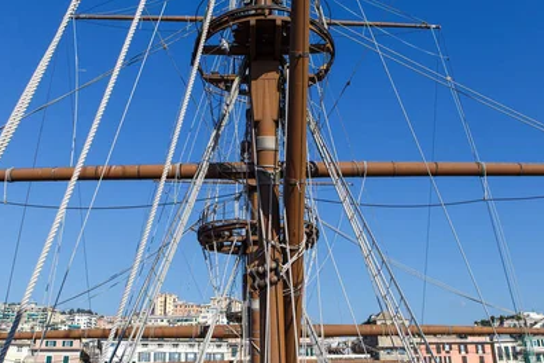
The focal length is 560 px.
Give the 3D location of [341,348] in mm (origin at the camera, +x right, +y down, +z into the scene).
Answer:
(7010, 16870, 56790)

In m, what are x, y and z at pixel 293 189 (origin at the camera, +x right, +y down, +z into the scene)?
(0.31, 0.11, 8.25)

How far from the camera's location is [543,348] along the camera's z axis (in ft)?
186

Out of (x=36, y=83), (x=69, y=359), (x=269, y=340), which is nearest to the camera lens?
(x=36, y=83)

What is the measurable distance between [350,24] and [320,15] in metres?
9.31

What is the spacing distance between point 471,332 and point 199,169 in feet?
74.8

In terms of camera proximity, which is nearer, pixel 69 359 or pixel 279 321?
pixel 279 321

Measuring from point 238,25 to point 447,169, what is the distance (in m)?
8.01

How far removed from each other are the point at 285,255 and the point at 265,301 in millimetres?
797

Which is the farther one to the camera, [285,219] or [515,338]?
[515,338]

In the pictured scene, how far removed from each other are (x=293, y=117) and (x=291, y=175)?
0.87m

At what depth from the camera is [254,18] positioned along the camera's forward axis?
10.0 meters

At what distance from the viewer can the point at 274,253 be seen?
8.91 metres

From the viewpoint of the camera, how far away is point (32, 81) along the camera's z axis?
4.87 meters

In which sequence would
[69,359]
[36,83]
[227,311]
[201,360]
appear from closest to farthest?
[36,83] → [201,360] → [227,311] → [69,359]

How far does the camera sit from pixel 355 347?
5777 cm

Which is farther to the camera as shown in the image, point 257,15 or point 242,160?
point 242,160

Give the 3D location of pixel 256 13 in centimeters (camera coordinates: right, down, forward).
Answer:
(-29, -307, 1015)

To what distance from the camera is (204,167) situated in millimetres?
10957

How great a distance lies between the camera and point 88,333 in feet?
81.6

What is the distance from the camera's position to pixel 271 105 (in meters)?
10.0

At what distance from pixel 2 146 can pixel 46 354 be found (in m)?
51.3

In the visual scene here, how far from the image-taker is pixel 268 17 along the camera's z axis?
1003 centimetres
